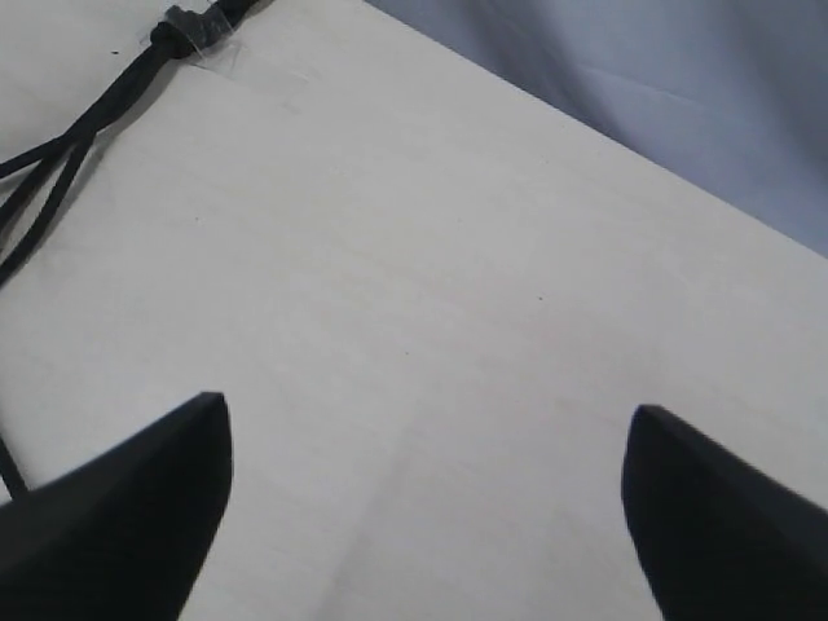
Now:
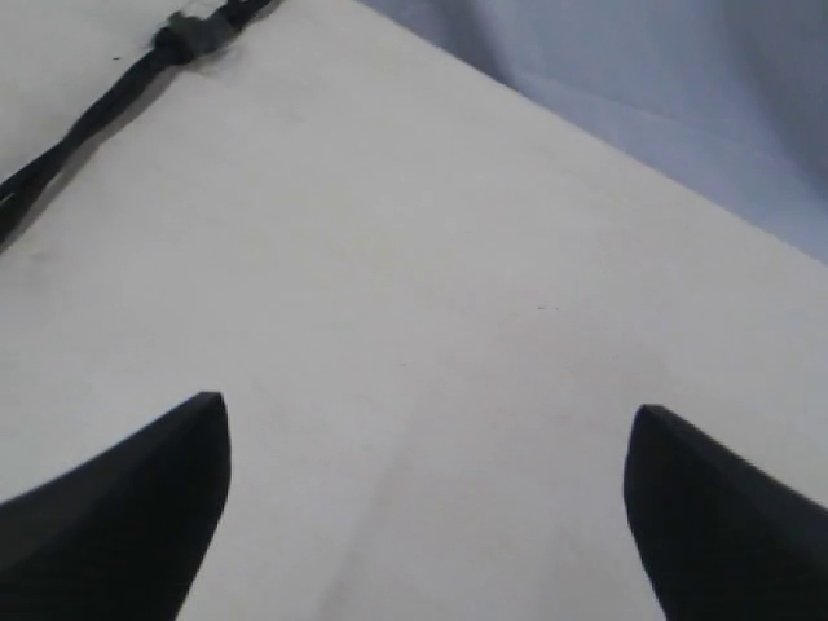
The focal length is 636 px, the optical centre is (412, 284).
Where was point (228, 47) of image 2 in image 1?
[226, 40]
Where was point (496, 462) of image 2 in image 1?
[495, 451]
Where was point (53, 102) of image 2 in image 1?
[55, 98]
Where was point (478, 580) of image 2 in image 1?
[477, 565]
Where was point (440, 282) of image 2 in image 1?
[440, 275]
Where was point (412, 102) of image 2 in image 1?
[411, 95]
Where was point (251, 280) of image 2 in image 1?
[254, 274]
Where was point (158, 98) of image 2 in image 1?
[159, 93]
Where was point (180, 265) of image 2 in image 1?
[184, 260]
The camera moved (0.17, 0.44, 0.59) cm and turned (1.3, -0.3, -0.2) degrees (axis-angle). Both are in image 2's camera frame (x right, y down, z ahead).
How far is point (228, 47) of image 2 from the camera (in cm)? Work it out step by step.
Same point in image 1: (226, 40)
Lens distortion: small
With the camera's turn undone = (226, 40) rotated by (-1.3, 0.3, 0.2) degrees = (232, 56)
Shift in y = 56 − 47 = 9 px, too small to triangulate
Depth ≈ 41.1 cm
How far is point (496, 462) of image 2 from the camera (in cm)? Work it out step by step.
Same point in image 1: (495, 451)
Lens distortion: small
With the camera's turn undone = (495, 451) rotated by (-1.3, 0.3, 0.2) degrees = (498, 467)
Shift in y = 467 − 462 = 5 px, too small to triangulate
Depth ≈ 32.7 cm
